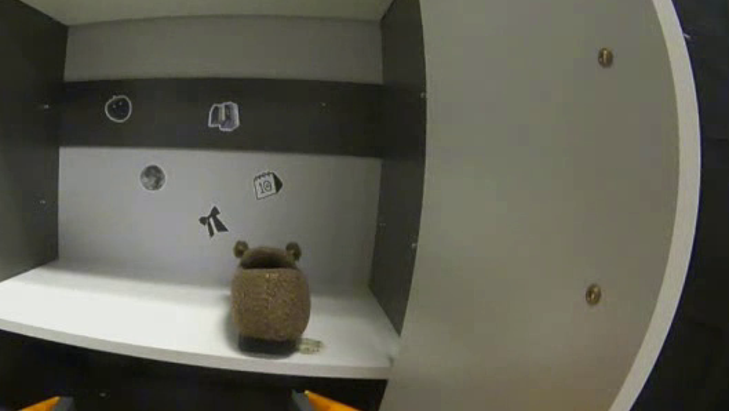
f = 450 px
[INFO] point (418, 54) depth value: 0.468m
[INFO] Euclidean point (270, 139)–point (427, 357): 0.437m
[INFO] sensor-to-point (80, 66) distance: 0.553m
